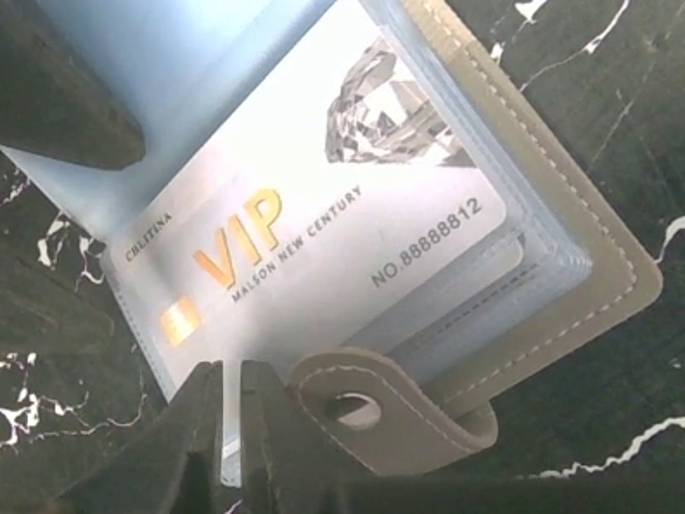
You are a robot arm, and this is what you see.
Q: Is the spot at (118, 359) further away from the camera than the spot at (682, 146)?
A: Yes.
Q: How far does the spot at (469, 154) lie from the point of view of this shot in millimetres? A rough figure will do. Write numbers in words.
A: One hundred thirty-six millimetres.
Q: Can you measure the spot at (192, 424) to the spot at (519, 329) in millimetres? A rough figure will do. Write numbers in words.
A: Sixty-seven millimetres.
